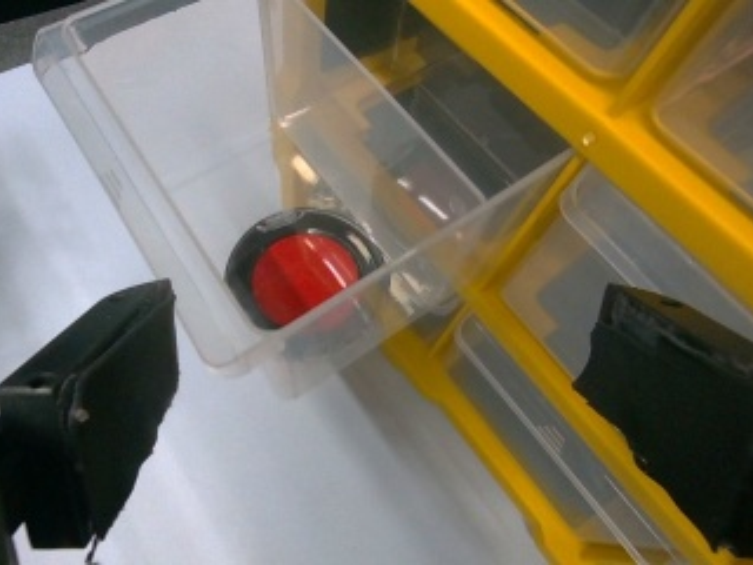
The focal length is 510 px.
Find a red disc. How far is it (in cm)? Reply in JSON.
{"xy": [304, 269], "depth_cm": 19.3}
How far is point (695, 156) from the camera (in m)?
0.110
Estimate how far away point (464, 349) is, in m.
0.218
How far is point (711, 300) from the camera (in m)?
0.117
